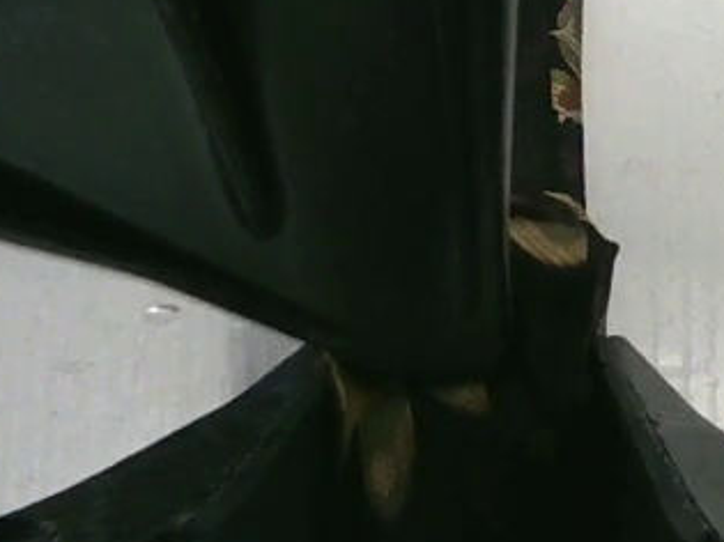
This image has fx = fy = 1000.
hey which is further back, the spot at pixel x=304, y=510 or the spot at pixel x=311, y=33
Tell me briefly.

The spot at pixel x=304, y=510 sits farther back.

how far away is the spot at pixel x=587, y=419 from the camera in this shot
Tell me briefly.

12.0 centimeters.

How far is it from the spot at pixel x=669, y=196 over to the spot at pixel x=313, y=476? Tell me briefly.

Estimated: 7.8 centimeters.

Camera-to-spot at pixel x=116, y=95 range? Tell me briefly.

Maybe 8.1 centimeters.

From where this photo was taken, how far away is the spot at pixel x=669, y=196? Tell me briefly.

Roughly 15.6 centimeters.

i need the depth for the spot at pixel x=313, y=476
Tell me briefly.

Its depth is about 11.2 centimeters.

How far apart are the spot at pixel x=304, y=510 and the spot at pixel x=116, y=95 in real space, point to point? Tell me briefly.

About 4.9 centimeters apart.

